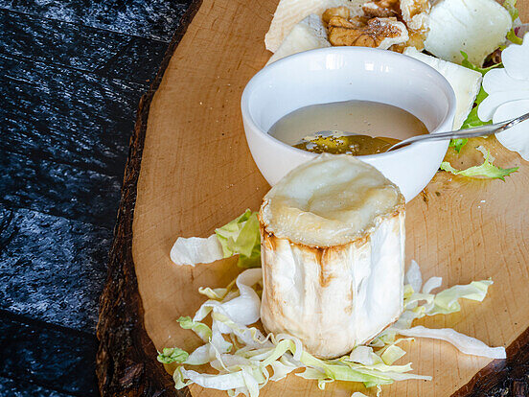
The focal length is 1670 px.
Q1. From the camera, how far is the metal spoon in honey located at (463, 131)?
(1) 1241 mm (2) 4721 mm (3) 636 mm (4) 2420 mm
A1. (3)

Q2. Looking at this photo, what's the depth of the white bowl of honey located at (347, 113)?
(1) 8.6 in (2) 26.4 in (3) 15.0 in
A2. (2)

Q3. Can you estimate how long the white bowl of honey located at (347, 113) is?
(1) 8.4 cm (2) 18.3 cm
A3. (1)

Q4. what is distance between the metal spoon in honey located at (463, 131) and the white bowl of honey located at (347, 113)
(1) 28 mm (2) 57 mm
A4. (2)

